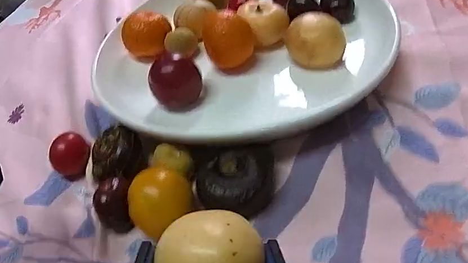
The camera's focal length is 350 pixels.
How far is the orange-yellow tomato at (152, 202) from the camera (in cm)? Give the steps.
Physical size ≈ 3.8 cm
Endpoints: (131, 221), (183, 176)
Size in the image = sqrt((183 - 131)^2 + (221 - 176)^2) = 69 px
Distance = focal length * physical size / size in the image = 350 * 3.8 / 69 = 19.3 cm
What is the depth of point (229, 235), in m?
0.105
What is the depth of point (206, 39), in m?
0.248
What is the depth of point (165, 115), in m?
0.253
